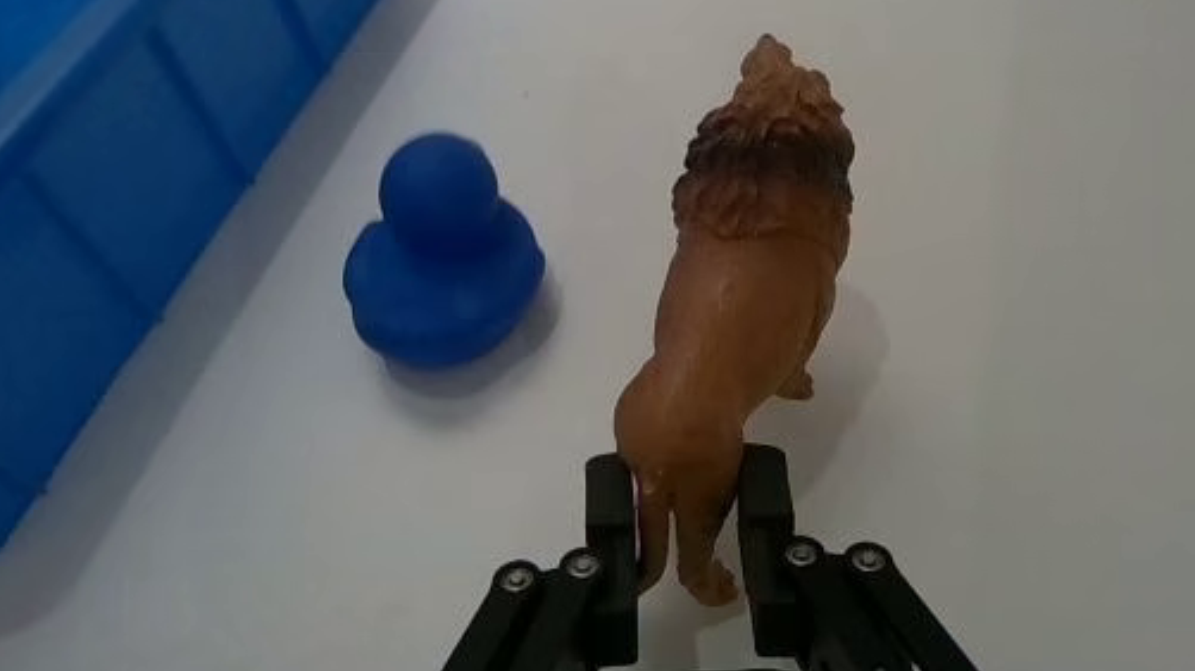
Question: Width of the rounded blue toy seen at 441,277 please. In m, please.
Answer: 0.042

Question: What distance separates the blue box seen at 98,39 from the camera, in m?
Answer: 0.195

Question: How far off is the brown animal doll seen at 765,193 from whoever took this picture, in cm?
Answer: 16.8

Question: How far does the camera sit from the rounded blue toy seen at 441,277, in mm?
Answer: 210

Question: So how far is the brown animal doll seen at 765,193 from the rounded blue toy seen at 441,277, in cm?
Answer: 8.1

